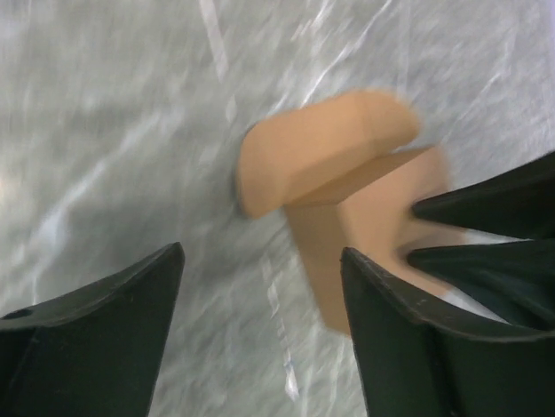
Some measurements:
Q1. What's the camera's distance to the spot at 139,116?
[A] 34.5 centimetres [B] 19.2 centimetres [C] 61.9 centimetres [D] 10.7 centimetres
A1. [B]

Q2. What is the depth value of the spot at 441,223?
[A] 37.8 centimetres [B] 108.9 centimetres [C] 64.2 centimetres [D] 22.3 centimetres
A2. [D]

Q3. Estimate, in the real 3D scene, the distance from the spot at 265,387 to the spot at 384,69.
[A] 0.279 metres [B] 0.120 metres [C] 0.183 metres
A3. [A]

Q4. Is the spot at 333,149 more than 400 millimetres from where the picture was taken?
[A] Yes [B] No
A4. [B]

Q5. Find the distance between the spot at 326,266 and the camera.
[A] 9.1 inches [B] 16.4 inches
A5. [A]

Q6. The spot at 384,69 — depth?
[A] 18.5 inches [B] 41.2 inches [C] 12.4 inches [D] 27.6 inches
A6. [C]

